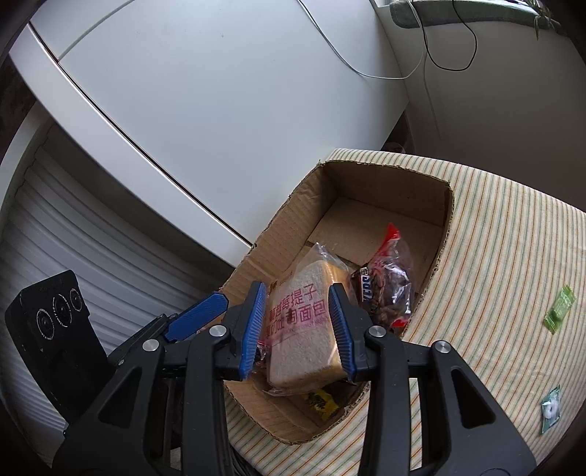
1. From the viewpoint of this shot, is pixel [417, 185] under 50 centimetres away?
Yes
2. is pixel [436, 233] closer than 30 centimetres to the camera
Yes
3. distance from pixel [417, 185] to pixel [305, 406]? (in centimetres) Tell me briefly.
From pixel [417, 185] to pixel [305, 406] it is 24.5 centimetres.
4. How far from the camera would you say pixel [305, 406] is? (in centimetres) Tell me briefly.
Pixel [305, 406] appears at a camera distance of 17.1 centimetres.
